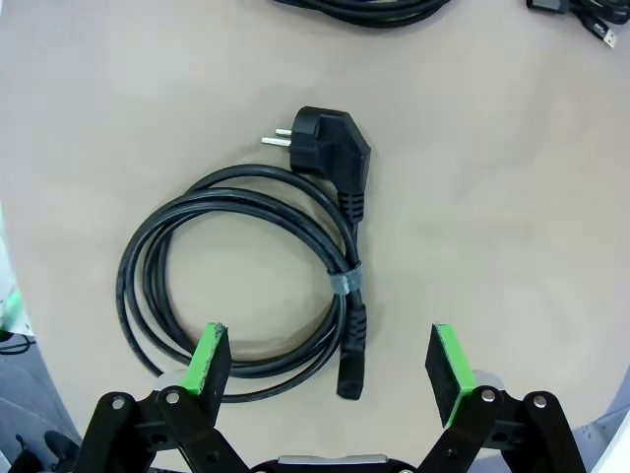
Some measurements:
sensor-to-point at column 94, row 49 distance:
176 millimetres
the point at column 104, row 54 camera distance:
177 millimetres
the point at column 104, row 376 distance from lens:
249 millimetres
